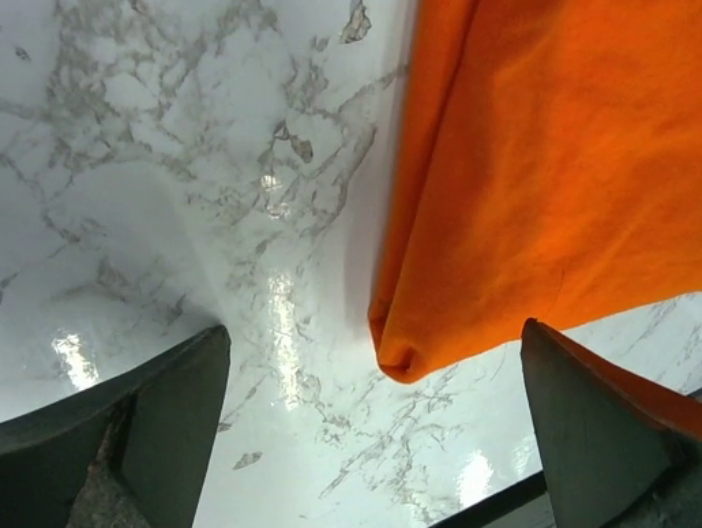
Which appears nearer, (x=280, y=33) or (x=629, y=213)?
(x=280, y=33)

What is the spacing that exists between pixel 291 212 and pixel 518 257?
0.216ft

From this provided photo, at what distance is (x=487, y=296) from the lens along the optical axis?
0.152 metres

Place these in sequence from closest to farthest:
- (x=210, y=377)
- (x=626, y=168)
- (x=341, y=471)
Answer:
(x=210, y=377) < (x=626, y=168) < (x=341, y=471)

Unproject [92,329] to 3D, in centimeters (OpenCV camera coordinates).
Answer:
(-6.4, 1.6, 13.4)

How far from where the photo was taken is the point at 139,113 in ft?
0.359

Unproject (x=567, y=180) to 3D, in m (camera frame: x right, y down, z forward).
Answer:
(0.062, -0.024, 0.149)

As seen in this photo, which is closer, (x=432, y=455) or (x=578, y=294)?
(x=578, y=294)

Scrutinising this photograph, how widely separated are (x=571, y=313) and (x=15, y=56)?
0.171m

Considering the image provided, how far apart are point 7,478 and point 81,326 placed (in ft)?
0.246

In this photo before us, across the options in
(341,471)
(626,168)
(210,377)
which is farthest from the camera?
(341,471)

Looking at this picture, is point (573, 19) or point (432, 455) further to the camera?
point (432, 455)

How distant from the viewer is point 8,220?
11.1cm

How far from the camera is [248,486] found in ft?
0.670

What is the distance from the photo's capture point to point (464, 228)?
137mm

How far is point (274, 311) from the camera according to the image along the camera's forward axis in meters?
0.157

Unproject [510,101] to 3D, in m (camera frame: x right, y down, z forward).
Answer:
(0.038, -0.038, 0.124)

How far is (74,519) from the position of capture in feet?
0.246

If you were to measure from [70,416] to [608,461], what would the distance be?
0.090 meters

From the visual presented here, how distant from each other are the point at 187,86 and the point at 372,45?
42 mm

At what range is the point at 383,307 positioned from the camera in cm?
16.9

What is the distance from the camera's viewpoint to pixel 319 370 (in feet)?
0.597

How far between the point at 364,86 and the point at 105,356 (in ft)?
0.311
